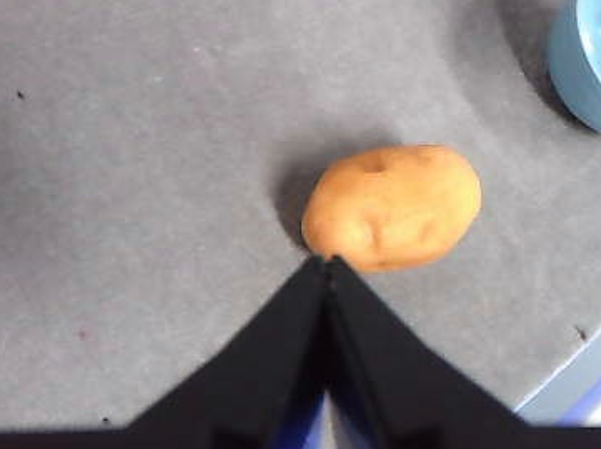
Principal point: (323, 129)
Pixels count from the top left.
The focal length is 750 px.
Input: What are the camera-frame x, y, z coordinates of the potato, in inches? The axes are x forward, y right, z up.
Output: (13.7, 1.2, -1.4)
